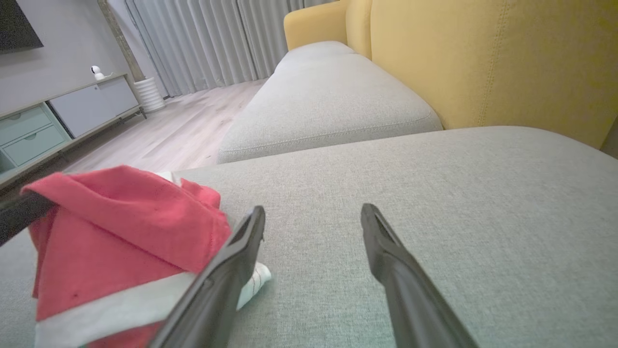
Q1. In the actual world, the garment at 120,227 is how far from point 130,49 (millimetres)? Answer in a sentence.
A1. The estimated distance from point 130,49 to the garment at 120,227 is 3684 millimeters.

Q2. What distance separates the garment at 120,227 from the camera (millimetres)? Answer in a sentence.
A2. As far as I can tell, the garment at 120,227 is 124 millimeters from the camera.

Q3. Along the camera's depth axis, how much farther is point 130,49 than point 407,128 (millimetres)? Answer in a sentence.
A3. Relative to the camera, point 130,49 is deeper than point 407,128 by 2188 millimeters.

